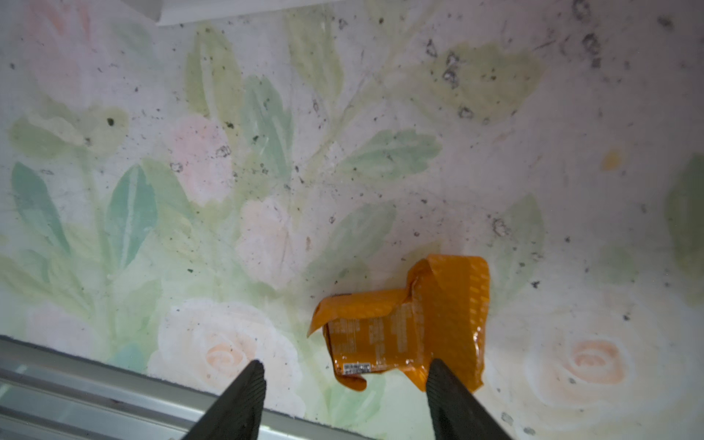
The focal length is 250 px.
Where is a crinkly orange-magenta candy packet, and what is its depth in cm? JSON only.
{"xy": [387, 330], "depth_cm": 11.4}
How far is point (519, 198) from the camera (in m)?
0.114
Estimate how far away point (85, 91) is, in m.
0.118
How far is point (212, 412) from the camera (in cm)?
6.6
